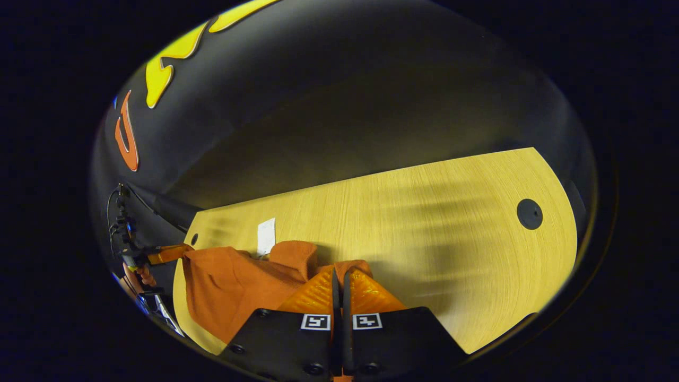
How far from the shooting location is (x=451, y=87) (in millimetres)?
131

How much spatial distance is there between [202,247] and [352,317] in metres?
0.528

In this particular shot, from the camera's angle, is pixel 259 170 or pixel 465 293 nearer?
pixel 465 293

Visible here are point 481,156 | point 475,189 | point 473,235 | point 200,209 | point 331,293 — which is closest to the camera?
point 331,293

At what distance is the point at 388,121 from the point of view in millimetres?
192

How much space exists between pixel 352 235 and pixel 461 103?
25.9cm

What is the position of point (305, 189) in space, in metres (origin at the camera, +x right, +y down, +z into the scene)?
(-0.070, -0.014, 0.333)

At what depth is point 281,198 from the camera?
1.130ft

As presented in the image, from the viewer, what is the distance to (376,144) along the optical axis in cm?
22.9

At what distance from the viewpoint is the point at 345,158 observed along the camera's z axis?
0.257m

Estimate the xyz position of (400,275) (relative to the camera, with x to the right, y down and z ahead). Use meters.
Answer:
(0.071, 0.106, 0.170)

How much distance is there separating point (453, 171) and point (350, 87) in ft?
0.681

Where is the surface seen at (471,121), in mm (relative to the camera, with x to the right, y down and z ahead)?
(191, -122, 168)

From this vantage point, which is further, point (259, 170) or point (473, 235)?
point (259, 170)

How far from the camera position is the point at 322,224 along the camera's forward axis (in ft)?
0.861

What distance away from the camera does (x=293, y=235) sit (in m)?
0.269

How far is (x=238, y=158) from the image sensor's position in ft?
0.814

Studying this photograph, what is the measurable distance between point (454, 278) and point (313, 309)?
0.161 metres

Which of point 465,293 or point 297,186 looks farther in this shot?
point 297,186

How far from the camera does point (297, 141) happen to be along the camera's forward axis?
224mm

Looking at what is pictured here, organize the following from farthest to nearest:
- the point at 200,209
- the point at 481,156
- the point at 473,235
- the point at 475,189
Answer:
the point at 200,209
the point at 481,156
the point at 475,189
the point at 473,235

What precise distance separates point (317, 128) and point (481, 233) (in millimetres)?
263

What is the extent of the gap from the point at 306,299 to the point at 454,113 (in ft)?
0.908
